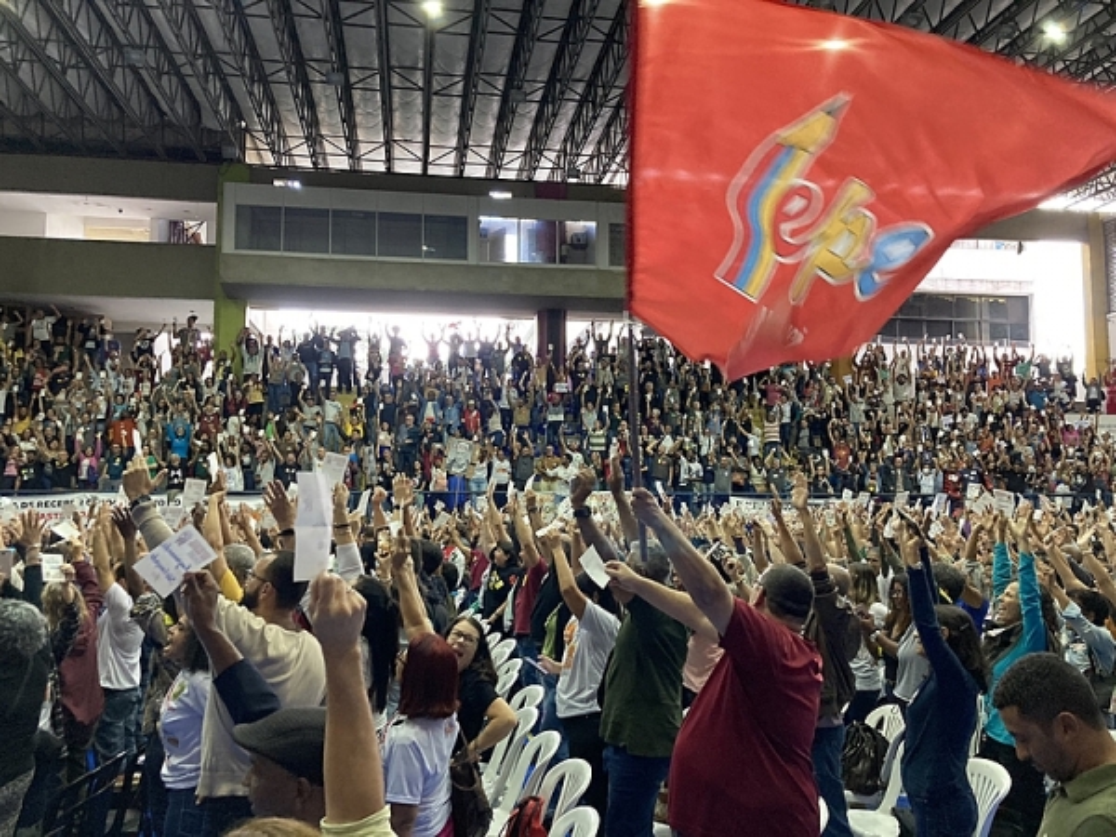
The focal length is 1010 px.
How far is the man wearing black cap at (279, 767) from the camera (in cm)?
206.4
